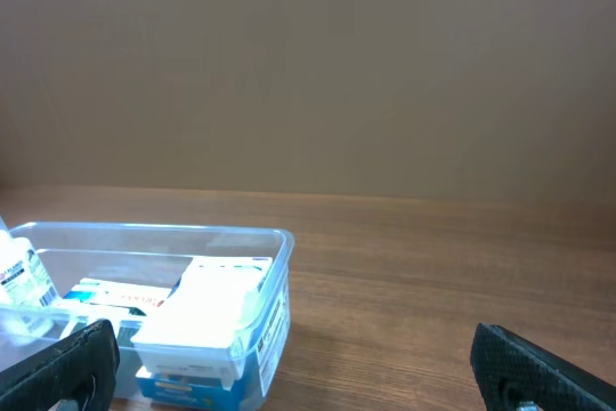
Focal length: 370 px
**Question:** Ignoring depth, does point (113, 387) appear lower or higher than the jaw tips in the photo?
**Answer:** Lower

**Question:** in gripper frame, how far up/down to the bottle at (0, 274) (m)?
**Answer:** 0.125 m down

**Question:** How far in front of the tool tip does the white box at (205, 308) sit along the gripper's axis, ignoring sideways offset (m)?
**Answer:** ~0.150 m

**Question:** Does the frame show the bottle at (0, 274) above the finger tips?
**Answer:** Yes

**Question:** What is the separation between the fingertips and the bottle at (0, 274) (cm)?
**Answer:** ~36.5 cm

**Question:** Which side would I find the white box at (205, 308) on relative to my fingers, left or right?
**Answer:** Left

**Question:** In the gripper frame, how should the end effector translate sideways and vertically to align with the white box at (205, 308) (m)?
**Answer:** 0.076 m to the left / 0.117 m down

